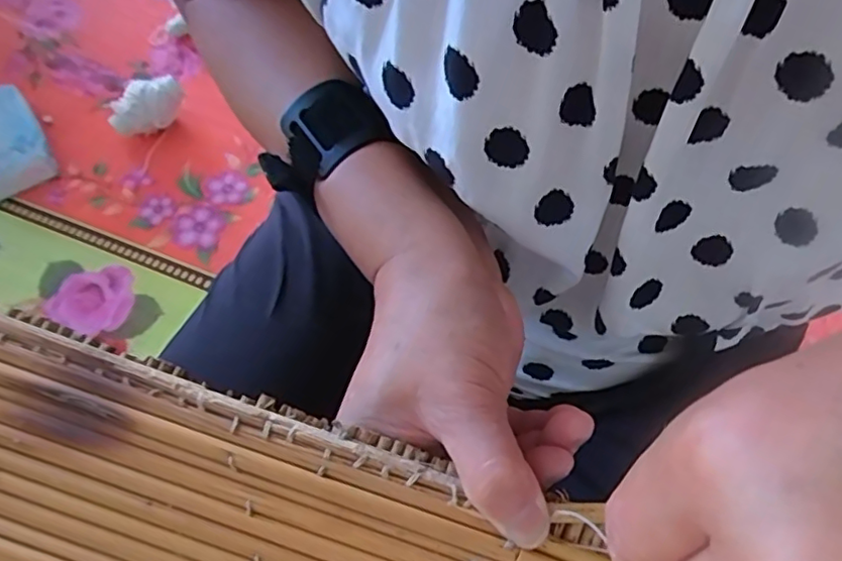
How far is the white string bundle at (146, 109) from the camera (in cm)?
90.4
